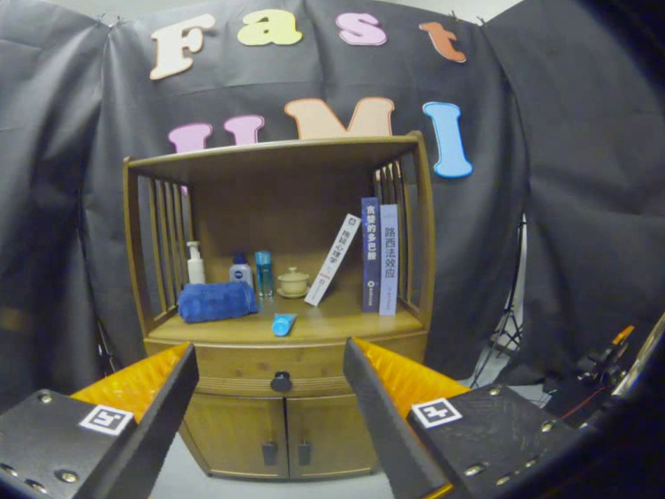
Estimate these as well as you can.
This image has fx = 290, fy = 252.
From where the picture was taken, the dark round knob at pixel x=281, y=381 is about 46.4 cm away.
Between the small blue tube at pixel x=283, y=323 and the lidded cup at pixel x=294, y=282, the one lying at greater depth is the lidded cup.
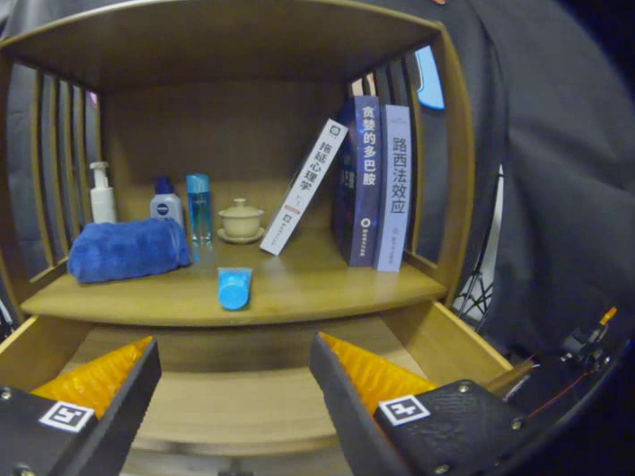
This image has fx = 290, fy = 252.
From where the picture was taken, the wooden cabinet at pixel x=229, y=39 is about 31.1 cm away.
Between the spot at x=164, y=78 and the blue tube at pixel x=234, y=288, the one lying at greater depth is the spot at x=164, y=78.
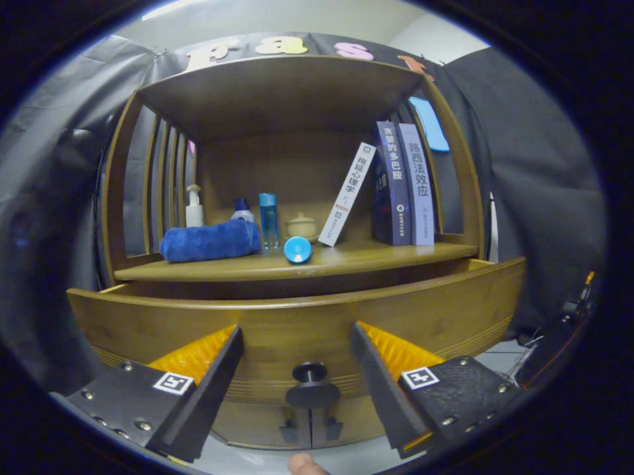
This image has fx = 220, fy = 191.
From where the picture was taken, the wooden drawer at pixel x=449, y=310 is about 15.6 cm away.
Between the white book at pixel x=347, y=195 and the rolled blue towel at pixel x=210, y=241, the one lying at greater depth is the white book.
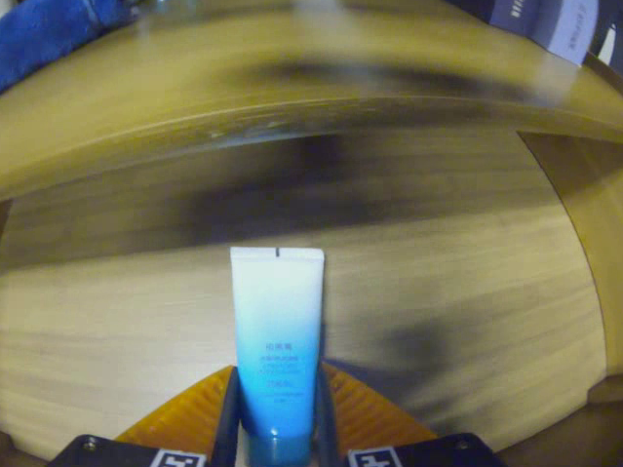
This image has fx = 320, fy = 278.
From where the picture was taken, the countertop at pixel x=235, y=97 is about 8.1 cm away.
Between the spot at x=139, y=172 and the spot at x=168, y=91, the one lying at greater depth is the spot at x=139, y=172.
